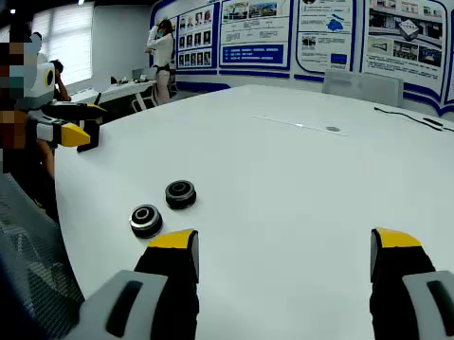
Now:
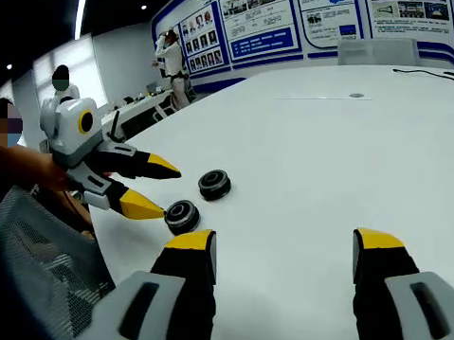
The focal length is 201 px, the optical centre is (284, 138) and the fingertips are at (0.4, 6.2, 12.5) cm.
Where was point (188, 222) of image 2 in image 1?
[152, 227]
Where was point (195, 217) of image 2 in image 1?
[159, 223]
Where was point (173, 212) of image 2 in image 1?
[138, 215]
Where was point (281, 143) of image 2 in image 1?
[251, 164]
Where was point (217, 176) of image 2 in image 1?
[184, 187]
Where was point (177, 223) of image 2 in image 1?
[141, 226]
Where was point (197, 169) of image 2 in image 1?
[166, 174]
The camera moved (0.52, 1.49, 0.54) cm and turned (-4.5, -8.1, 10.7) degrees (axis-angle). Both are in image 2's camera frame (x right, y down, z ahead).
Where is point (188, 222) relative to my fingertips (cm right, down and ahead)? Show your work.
Same point in image 1: (152, 227)
Lens distortion: too large to triangulate
Depth ~ 18.7 cm
Right of the camera ~ -10.4 cm
Down from the camera ~ 9.1 cm
From the fingertips = (right, down, depth) - fingertips = (-10.4, 9.1, 18.7) - (0.4, 6.2, 12.5) = (-10.8, 2.9, 6.2) cm
If I closed now, would that point be between the fingertips? no
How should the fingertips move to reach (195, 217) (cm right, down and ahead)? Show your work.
Same point in image 1: (159, 223)
Lens distortion: too large to triangulate
Depth ~ 19.7 cm
Right of the camera ~ -9.9 cm
Down from the camera ~ 8.9 cm
From the fingertips = (right, down, depth) - fingertips = (-9.9, 8.9, 19.7) - (0.4, 6.2, 12.5) = (-10.3, 2.7, 7.2) cm
If I closed now, would that point be between the fingertips? no
